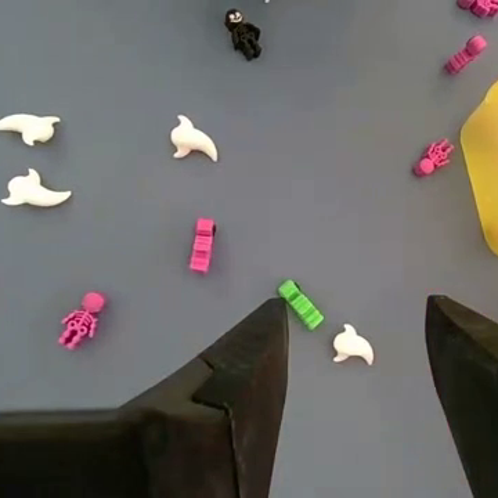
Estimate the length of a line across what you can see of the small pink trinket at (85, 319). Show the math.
Physical size ≈ 3.5 cm
Endpoints: (63, 345), (105, 297)
Size in pixels = sqrt((105 - 63)^2 + (345 - 297)^2) = 64 px
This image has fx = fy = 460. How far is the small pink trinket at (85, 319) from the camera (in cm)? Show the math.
Distance from the camera = focal length * physical size / size in pixels = 460 * 3.5 / 64 = 25.2 cm
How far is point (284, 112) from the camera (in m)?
0.316
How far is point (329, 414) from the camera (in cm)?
29.1
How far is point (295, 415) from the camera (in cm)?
28.6
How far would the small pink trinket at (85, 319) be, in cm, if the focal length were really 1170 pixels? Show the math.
Distance from the camera = focal length * physical size / size in pixels = 1170 * 3.5 / 64 = 64.0 cm
